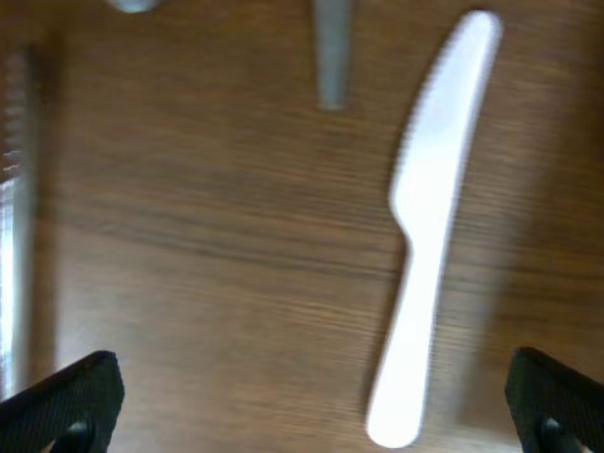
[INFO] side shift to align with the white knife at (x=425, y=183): right by 41 mm
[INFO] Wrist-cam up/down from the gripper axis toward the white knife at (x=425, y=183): up
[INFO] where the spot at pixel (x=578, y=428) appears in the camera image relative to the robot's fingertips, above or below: below
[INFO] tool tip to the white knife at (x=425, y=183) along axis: 74 mm
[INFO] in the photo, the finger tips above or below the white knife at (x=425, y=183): below
